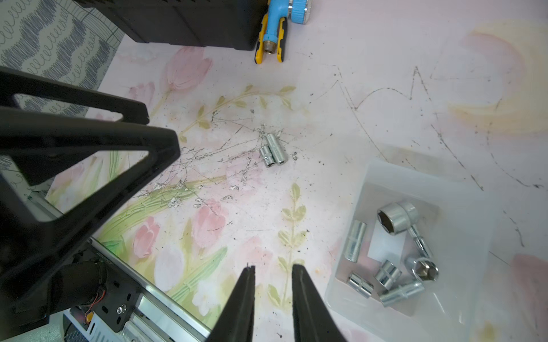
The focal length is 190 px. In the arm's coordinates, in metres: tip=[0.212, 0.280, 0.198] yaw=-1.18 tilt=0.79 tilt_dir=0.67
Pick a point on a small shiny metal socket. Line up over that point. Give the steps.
Small shiny metal socket: at (389, 273)
Where the gripper would land: (307, 246)
Offset right in the image: about 0.093 m
Offset up in the image: about -0.024 m
Image right, in the arm's axes = (cos(yaw), sin(yaw)) = (cos(-1.18), sin(-1.18)) = (0.381, -0.925)
Image up, in the arm's axes = (-sin(yaw), cos(yaw)) = (0.925, 0.381)
Move = offset right * image right + offset up * image up = 0.093 * (0.381, -0.925) + (-0.024) * (0.925, 0.381) = (0.013, -0.095) m
Goal = tip + move = (0.212, 0.280) + (0.013, -0.095) = (0.225, 0.185) m
Length of the move = sqrt(0.013^2 + (-0.095)^2) = 0.096 m
Lined up already (within 0.02 m)? 0.096 >= 0.02, so no
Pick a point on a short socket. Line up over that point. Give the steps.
Short socket: at (265, 152)
Where the gripper would land: (307, 246)
Offset right in the image: about -0.058 m
Offset up in the image: about 0.128 m
Image right, in the arm's axes = (cos(yaw), sin(yaw)) = (cos(-1.18), sin(-1.18)) = (0.381, -0.925)
Image up, in the arm's axes = (-sin(yaw), cos(yaw)) = (0.925, 0.381)
Move = offset right * image right + offset up * image up = -0.058 * (0.381, -0.925) + 0.128 * (0.925, 0.381) = (0.096, 0.102) m
Goal = tip + move = (0.212, 0.280) + (0.096, 0.102) = (0.308, 0.382) m
Length of the move = sqrt(0.096^2 + 0.102^2) = 0.140 m
Lined up already (within 0.02 m)? 0.140 >= 0.02, so no
